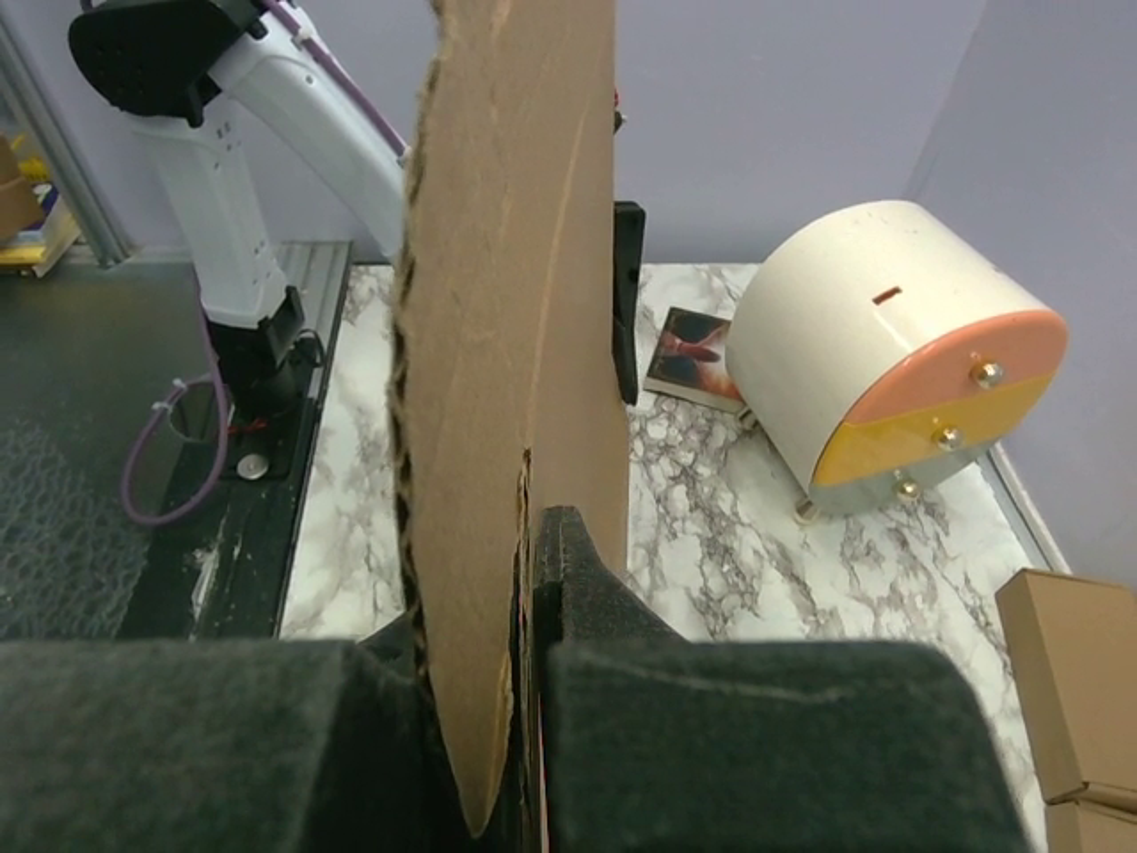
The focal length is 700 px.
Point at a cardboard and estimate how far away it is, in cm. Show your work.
Position in the image: (1068, 626)
Edge pixels: (1066, 576), (1066, 800)
Apparent span = 800 − 576 = 224 px
Actual span ≈ 18.4 cm
Depth = focal length × actual span / apparent span = 700 × 18.4 / 224 = 57.5 cm
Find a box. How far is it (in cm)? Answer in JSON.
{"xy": [1079, 827], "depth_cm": 49.8}
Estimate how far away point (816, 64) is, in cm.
80.4
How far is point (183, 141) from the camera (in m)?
0.48
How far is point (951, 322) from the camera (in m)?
0.51
